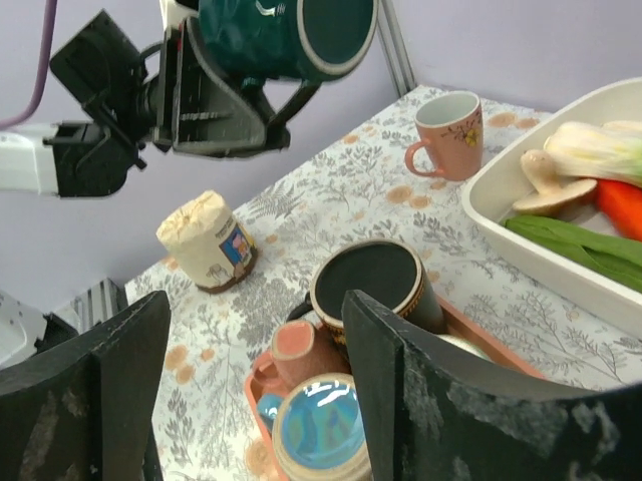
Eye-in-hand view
Suppose the image is rotated so its right edge becomes the top edge. Would the black patterned mug at (376,266) be below or above the green mug at (273,39)?

Above.

Fill the blank with right or left so the sentence is correct for the camera view: 'The gripper is not to the ___ of the black patterned mug at (376,266).'

Right.

If a grayscale depth render shows close things white and distant things black, which would be whiter, the green mug at (273,39) or the black patterned mug at (376,266)?

The green mug.

If a portrait-mode effect kept the foreground crisp and blurred the background, which of the green mug at (273,39) or the black patterned mug at (376,266) would end up sharper?

The green mug.

